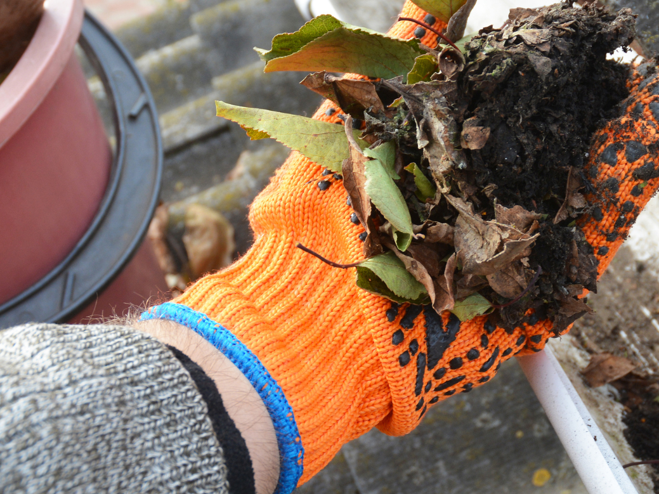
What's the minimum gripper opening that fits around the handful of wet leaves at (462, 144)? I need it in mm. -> Approximately 144 mm
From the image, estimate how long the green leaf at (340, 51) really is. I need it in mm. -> Approximately 63 mm
